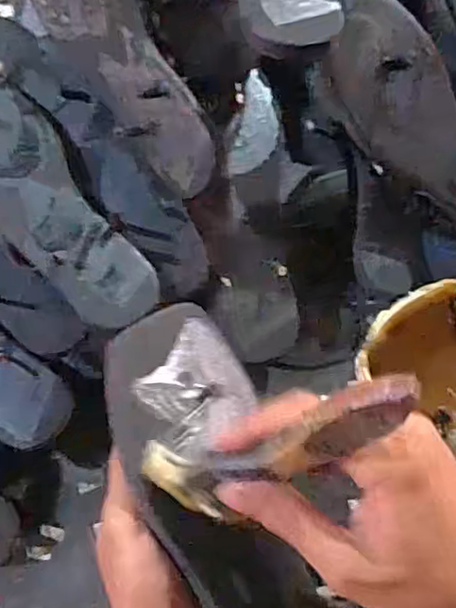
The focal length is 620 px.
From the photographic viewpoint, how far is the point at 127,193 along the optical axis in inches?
19.52

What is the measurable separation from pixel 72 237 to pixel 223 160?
143 mm

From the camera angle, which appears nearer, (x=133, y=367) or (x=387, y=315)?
(x=133, y=367)

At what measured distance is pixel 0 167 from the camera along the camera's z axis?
48.1 cm

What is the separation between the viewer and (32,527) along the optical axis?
54.3cm

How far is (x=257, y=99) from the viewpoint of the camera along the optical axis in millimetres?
535

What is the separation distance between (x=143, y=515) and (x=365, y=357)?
23.0cm

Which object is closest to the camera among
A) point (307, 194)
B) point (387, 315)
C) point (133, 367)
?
point (133, 367)

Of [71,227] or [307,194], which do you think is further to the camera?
[307,194]

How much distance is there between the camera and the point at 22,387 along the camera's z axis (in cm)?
52.0

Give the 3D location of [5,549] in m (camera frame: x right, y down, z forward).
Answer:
(-0.203, 0.224, 0.538)

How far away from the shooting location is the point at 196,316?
0.359 meters

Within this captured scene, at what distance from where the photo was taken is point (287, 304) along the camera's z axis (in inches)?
20.72

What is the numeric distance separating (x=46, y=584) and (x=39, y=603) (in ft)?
0.059

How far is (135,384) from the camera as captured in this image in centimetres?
31.3

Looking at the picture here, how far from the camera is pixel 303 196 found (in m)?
0.538

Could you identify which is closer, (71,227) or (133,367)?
(133,367)

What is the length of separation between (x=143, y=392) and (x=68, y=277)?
0.179m

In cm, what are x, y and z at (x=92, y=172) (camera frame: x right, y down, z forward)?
(-10.7, -10.1, 49.6)

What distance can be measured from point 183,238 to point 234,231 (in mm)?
45

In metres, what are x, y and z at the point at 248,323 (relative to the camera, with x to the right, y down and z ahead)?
(0.017, 0.017, 0.515)

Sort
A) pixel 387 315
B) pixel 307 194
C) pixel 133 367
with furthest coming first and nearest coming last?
pixel 307 194 → pixel 387 315 → pixel 133 367

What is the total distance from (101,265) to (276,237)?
0.152 meters
